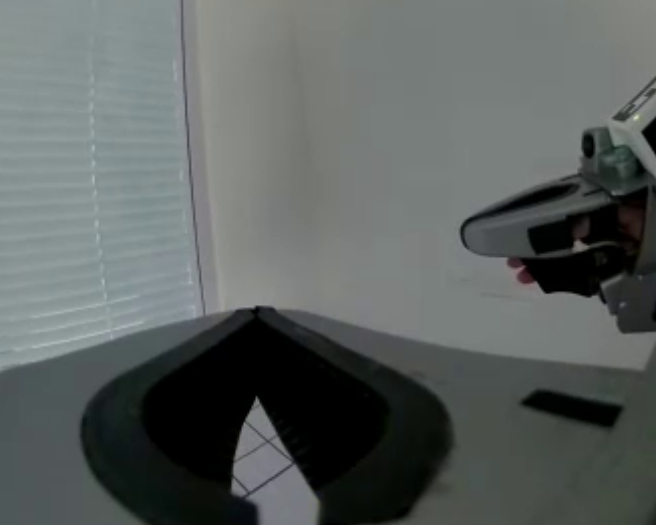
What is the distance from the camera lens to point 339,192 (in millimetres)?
626

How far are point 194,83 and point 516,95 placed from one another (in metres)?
0.523

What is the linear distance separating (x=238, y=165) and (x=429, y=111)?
35.0cm

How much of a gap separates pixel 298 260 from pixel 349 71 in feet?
1.331

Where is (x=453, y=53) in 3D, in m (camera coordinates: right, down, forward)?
(0.229, -0.323, 0.425)

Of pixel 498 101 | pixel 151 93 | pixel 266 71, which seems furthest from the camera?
pixel 266 71

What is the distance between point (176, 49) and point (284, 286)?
502 mm

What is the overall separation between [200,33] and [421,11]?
405mm

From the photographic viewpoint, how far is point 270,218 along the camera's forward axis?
0.581 metres

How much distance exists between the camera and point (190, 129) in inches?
16.66

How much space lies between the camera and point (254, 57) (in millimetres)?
493

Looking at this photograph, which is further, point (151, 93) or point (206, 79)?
point (206, 79)

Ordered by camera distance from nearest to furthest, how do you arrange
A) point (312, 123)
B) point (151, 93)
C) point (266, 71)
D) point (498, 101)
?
1. point (151, 93)
2. point (498, 101)
3. point (266, 71)
4. point (312, 123)

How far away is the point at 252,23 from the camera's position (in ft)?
1.557

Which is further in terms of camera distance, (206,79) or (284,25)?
(284,25)

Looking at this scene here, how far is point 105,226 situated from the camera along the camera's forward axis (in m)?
0.358

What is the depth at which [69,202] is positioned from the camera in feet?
1.013

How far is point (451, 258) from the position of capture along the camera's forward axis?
542 millimetres

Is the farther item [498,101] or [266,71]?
[266,71]

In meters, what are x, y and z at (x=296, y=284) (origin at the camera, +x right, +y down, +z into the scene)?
(-0.064, 0.048, 0.664)

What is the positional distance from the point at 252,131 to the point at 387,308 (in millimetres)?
437

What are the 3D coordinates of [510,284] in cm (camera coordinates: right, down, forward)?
(29.3, 4.8, 49.8)

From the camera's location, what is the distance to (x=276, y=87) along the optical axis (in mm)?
550
